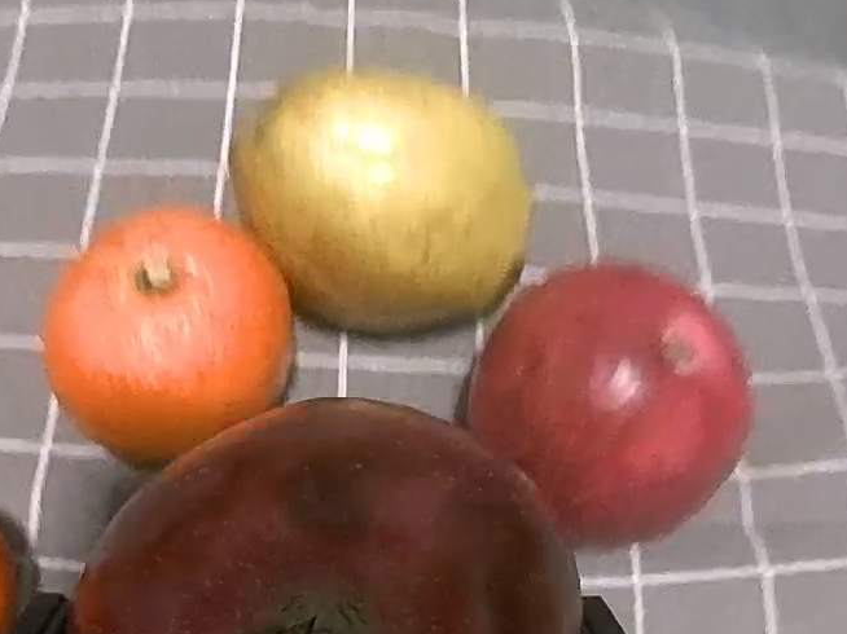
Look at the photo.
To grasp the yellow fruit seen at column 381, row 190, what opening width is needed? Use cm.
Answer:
about 7.5 cm
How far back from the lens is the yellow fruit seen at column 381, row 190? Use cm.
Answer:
about 17.9 cm
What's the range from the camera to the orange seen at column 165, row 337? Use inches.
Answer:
about 6.8 in
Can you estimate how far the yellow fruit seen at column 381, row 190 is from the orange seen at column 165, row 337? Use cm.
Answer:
about 5.9 cm
